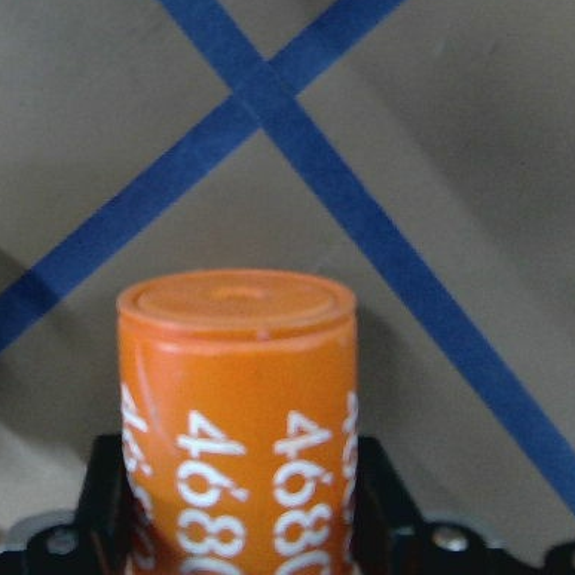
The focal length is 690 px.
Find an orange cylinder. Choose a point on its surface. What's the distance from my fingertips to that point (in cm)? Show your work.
Where the fingertips would meet: pixel (242, 468), depth ≈ 16.0 cm
Orange cylinder: pixel (239, 358), depth ≈ 11.8 cm
Ahead = object depth - fingertip depth = 11.8 - 16.0 = -4.2 cm
Right of the fingertips ≈ -0.4 cm
Down from the fingertips ≈ -3.4 cm
Distance = √(ahead² + right² + down²) = √((-4.2)² + (-0.4)² + (-3.4)²) = 5.4 cm
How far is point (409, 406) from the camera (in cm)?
16.6
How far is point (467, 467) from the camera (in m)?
0.170
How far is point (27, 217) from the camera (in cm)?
15.1
